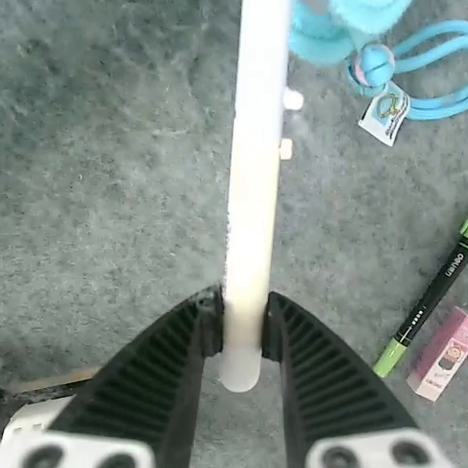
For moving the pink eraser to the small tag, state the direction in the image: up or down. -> up
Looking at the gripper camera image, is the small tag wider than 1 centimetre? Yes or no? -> yes
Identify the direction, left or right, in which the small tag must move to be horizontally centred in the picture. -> left
